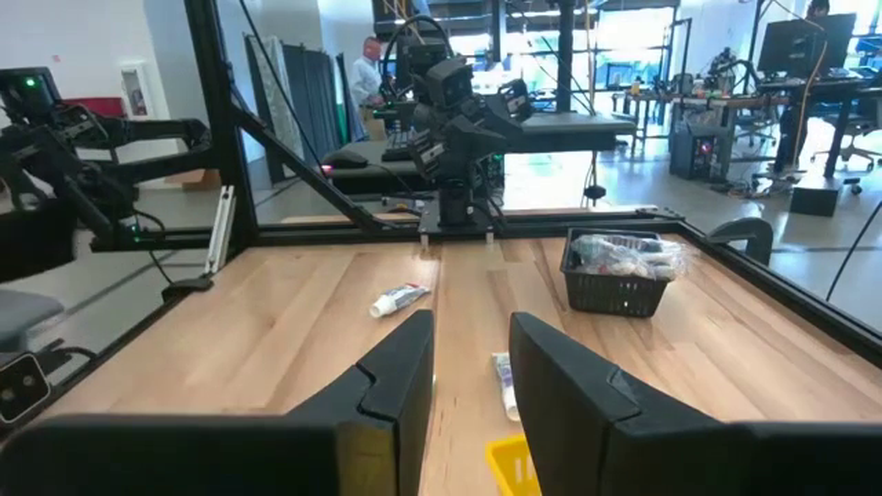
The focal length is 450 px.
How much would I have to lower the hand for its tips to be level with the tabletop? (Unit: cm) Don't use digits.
twenty centimetres

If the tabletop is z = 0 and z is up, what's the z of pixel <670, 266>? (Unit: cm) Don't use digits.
seven centimetres

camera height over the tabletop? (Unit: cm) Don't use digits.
twenty-five centimetres

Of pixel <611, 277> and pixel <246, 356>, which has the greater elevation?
pixel <611, 277>

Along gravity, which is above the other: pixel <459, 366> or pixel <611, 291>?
pixel <611, 291>

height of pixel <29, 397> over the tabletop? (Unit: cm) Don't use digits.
two centimetres

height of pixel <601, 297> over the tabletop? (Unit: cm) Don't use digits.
two centimetres

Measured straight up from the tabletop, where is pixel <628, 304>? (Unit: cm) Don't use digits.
two centimetres

